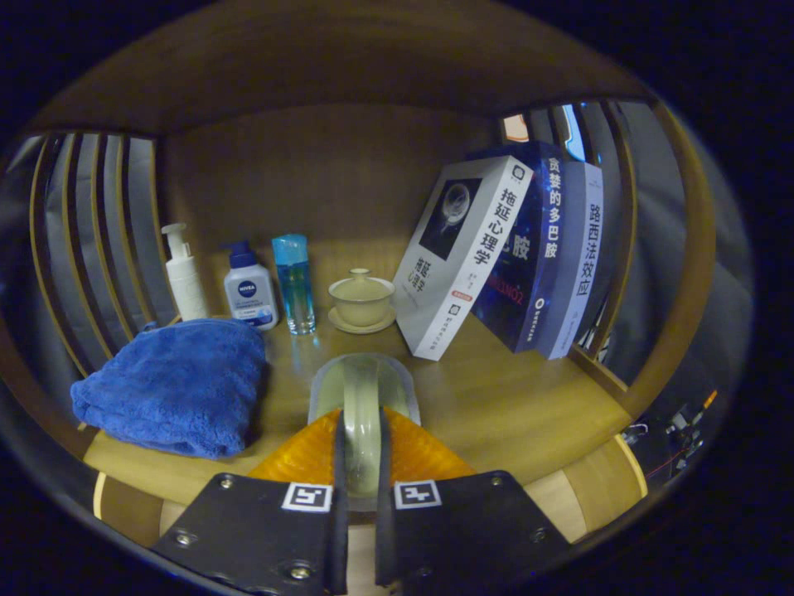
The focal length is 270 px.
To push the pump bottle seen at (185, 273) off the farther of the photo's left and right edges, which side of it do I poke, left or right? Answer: left
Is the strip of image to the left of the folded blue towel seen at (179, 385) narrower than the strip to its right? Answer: yes
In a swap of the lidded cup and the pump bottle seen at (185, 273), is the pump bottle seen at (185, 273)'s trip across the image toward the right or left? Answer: right
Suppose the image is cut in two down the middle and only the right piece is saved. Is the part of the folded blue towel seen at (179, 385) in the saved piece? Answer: no
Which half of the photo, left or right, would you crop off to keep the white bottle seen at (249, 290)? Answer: right
